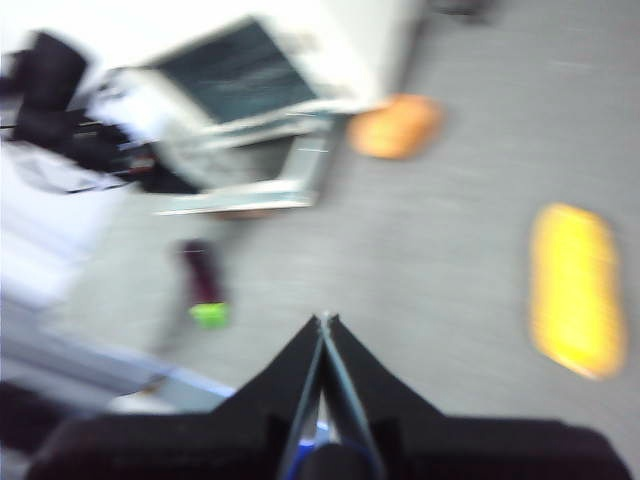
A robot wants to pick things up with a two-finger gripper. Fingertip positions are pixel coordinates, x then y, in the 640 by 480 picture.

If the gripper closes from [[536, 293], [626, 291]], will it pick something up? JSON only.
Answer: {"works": true}

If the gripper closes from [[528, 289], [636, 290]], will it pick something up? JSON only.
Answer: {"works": true}

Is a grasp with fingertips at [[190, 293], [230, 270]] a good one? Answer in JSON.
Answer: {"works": true}

